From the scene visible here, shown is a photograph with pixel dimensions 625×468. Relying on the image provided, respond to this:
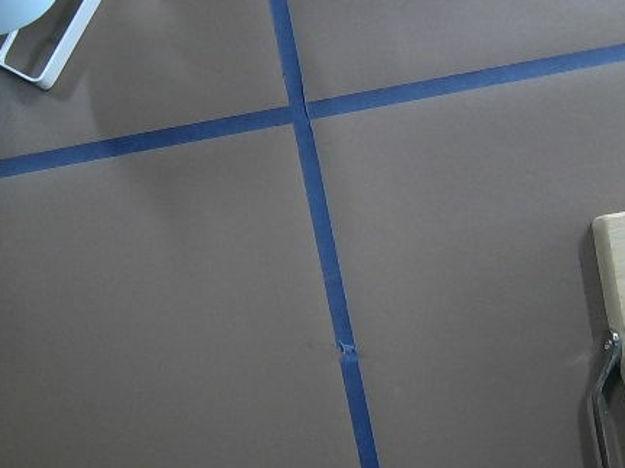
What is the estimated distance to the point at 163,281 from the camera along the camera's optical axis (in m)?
0.37

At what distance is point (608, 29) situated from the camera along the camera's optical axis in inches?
15.12

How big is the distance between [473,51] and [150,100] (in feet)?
0.60

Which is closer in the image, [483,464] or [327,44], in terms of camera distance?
[483,464]

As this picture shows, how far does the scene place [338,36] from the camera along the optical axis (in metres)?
0.38

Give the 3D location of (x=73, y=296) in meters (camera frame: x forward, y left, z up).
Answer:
(0.370, 0.130, -0.034)

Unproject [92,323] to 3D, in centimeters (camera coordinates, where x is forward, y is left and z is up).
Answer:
(36.9, 12.0, -4.9)

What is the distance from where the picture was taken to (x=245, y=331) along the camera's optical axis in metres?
0.37

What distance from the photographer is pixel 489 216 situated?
0.37m

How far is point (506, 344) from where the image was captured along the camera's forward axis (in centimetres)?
36.7

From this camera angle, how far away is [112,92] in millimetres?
381

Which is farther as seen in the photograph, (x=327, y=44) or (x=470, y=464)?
(x=327, y=44)

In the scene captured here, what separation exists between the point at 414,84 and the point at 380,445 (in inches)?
7.94

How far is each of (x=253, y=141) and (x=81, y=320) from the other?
0.444 feet

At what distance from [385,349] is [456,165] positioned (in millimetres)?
110

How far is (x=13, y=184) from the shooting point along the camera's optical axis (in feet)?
1.23

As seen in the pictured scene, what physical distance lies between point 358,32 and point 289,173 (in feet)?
0.29

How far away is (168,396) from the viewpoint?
365 mm

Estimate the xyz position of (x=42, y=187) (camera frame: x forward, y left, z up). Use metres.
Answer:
(0.376, 0.147, 0.025)

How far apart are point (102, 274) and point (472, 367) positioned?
0.686ft
